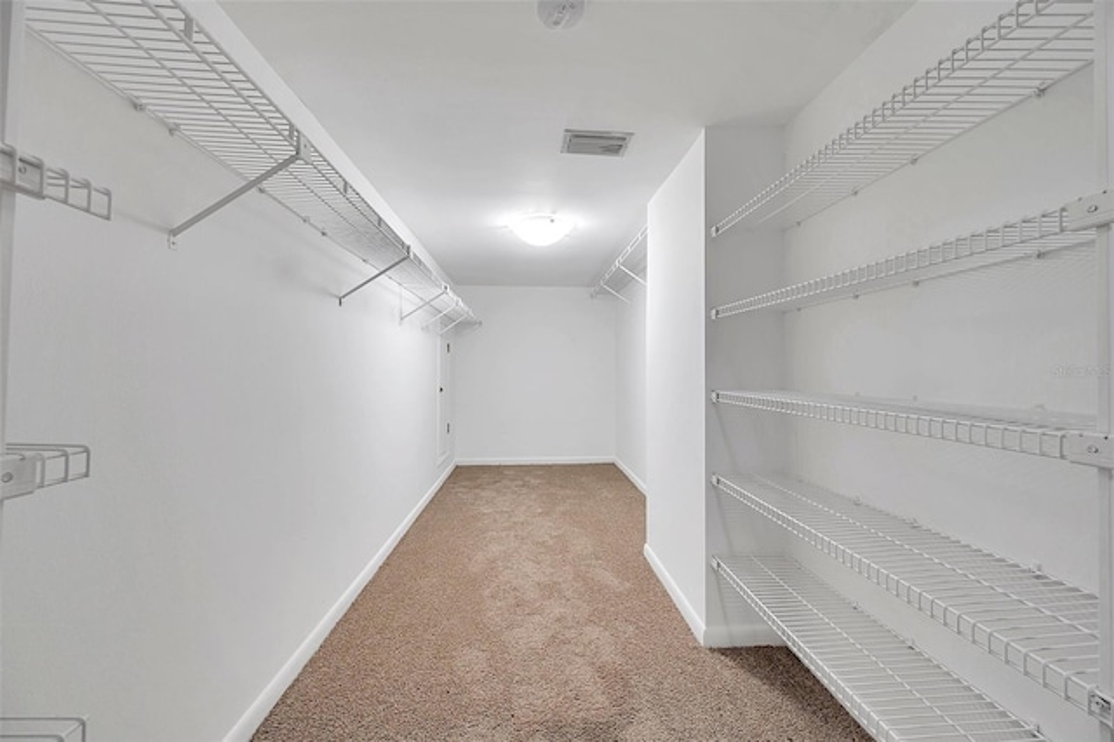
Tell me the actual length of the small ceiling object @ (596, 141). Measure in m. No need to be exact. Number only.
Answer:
0.3
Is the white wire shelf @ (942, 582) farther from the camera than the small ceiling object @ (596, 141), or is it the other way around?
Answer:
small ceiling object
